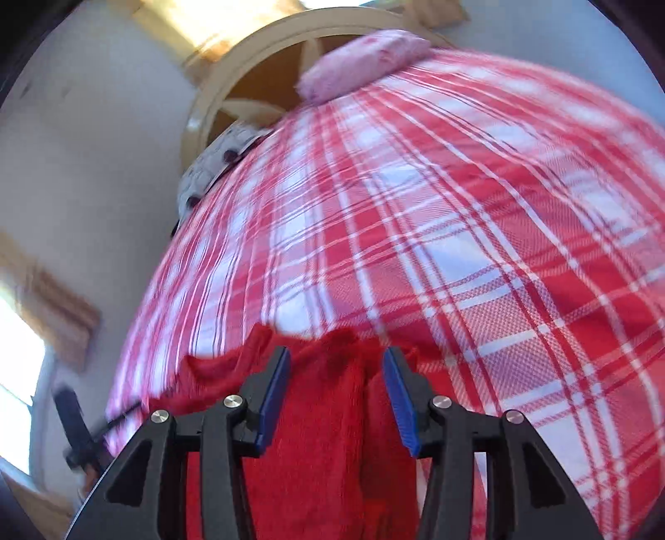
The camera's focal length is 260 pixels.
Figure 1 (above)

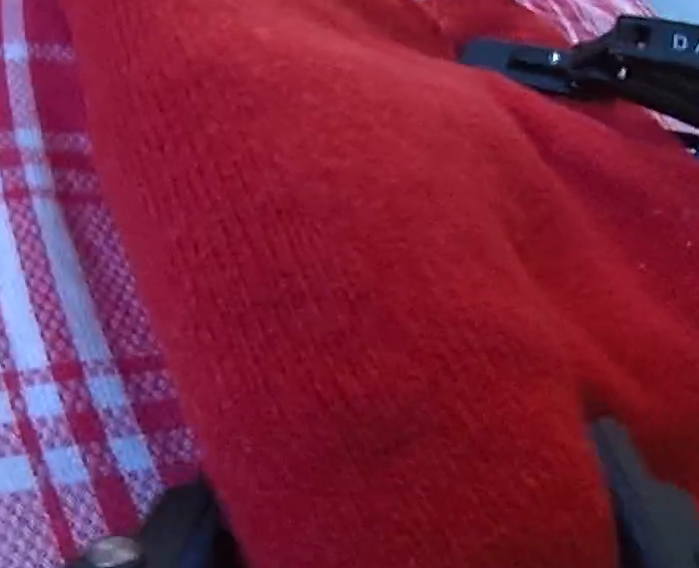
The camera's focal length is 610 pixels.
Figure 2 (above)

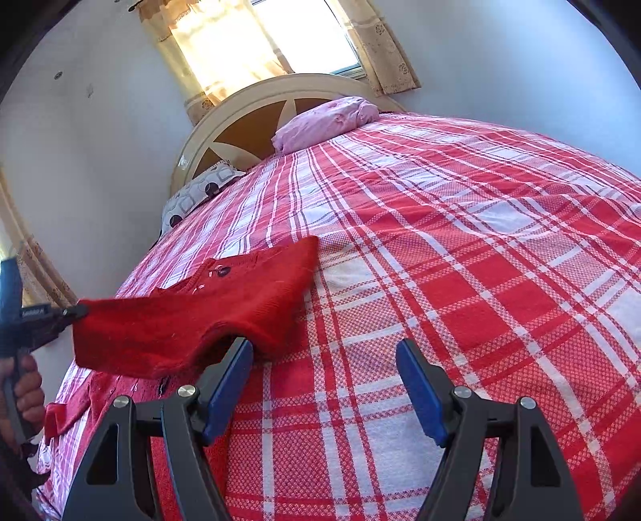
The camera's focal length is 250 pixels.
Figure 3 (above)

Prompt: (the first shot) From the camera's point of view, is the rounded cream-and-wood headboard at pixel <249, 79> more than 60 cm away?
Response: yep

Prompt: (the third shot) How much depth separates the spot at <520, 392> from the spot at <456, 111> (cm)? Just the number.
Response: 126.0

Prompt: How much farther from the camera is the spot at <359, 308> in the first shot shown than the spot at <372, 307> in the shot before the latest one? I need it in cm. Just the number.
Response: 12.3

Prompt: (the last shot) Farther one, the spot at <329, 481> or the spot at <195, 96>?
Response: spot at <195, 96>

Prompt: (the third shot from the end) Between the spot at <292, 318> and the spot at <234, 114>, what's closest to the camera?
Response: spot at <292, 318>

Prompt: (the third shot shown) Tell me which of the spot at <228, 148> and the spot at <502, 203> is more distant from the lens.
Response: spot at <228, 148>

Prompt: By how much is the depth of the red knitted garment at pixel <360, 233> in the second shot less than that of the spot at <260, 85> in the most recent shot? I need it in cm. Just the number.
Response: 112.7

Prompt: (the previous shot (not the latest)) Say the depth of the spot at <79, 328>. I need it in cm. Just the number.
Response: 12.6

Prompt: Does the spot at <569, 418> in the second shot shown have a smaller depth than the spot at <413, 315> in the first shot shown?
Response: yep

